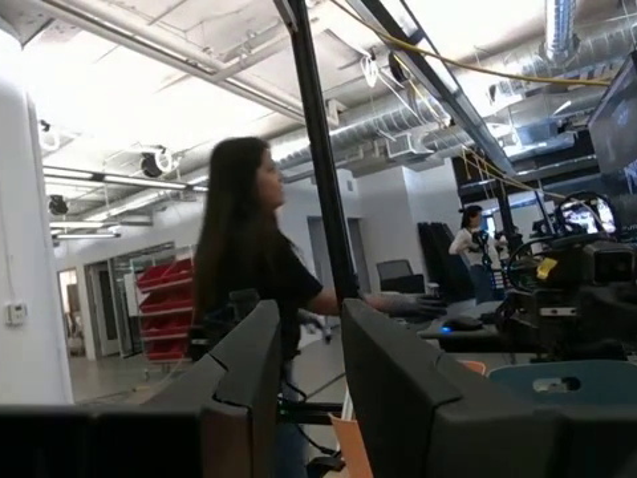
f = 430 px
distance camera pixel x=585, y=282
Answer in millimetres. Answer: I'd say 587 millimetres.
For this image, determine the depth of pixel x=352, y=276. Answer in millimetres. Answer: Roughly 845 millimetres from the viewpoint.
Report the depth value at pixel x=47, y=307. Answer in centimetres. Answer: Looks like 172.0 centimetres.
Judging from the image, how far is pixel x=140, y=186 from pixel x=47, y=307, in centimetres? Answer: ~348.8 centimetres
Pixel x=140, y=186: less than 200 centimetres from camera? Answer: nope
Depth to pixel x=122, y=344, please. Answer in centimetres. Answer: I'd estimate 511.8 centimetres.
